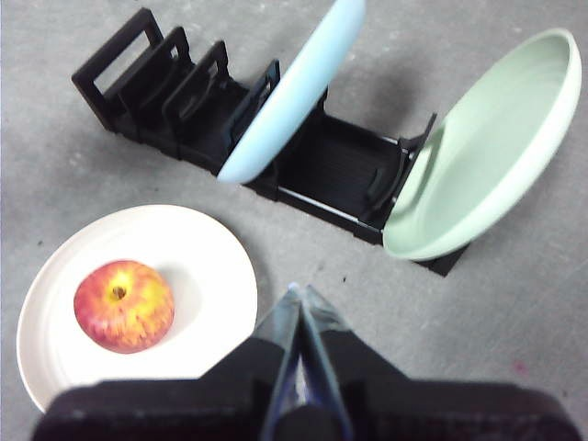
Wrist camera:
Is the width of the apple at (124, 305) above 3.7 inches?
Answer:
no
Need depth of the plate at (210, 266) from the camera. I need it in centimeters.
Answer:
38.0
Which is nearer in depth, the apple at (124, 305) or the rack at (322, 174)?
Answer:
apple
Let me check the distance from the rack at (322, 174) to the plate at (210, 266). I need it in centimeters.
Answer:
14.7
